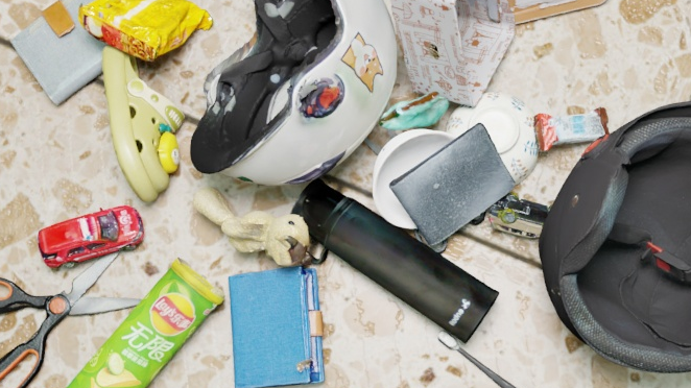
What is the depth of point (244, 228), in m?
1.035
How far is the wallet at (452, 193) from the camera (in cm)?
103.7
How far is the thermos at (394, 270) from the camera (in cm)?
107.1
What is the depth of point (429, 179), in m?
1.095
